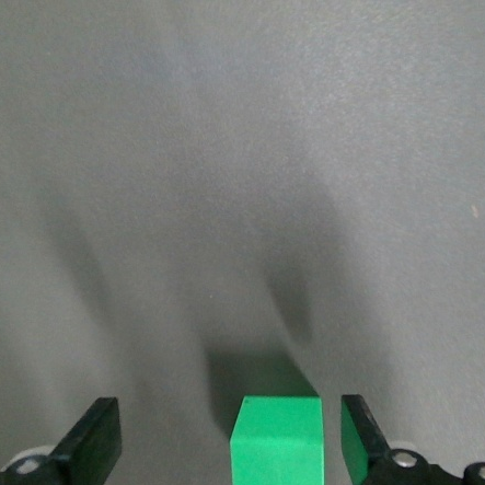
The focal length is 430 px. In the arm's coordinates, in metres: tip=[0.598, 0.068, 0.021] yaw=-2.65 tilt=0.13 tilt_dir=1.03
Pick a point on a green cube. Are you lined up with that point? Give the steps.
Green cube: pixel (278, 458)
Spot straight below the gripper: (231, 427)
Error right in the picture ≈ 0.019 m
Error up in the picture ≈ -0.007 m
Picture right, in the arm's axes = (cos(yaw), sin(yaw)) = (cos(-2.65), sin(-2.65)) = (-0.882, -0.472)
Picture up, in the arm's axes = (-sin(yaw), cos(yaw)) = (0.472, -0.882)
Move = error right * picture right + error up * picture up = 0.019 * (-0.882, -0.472) + (-0.007) * (0.472, -0.882) = (-0.020, -0.003) m
Goal = tip + move = (0.598, 0.068) + (-0.020, -0.003) = (0.578, 0.065) m
Length of the move = sqrt((-0.020)^2 + (-0.003)^2) = 0.02022 m
Lined up (within 0.02 m)? 0.02022 >= 0.02, so no
